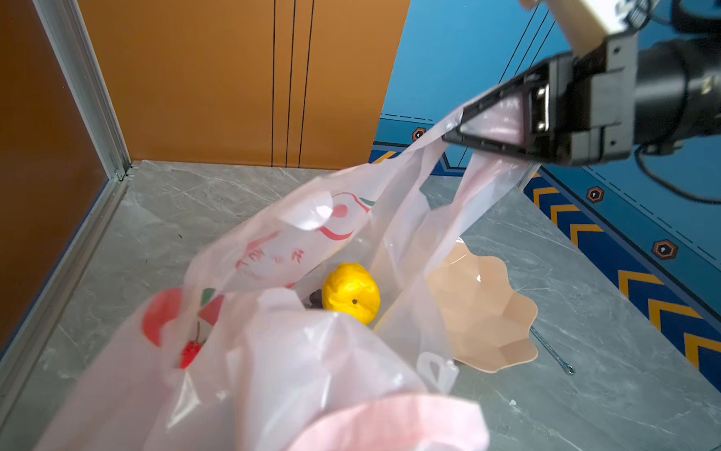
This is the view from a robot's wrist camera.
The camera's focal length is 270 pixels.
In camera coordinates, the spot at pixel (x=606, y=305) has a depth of 65.1 cm.
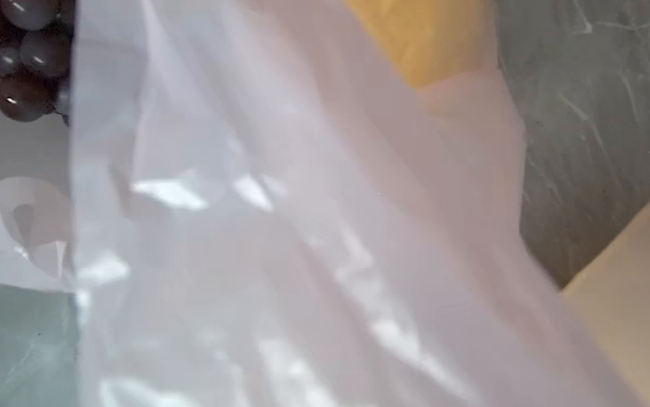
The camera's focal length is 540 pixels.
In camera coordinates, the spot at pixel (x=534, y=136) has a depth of 22.5 cm.
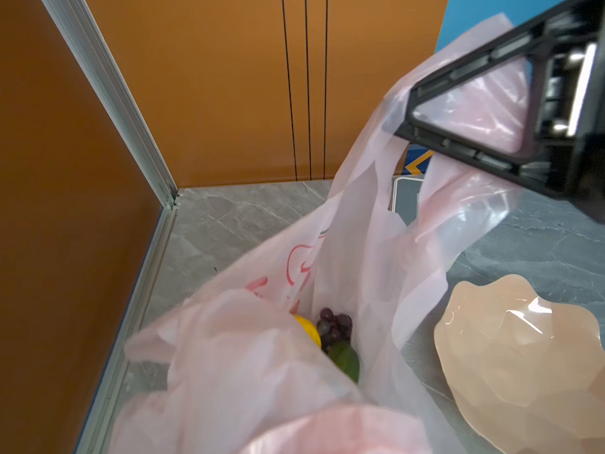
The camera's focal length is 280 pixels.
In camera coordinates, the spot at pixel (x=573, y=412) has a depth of 38.5 cm.
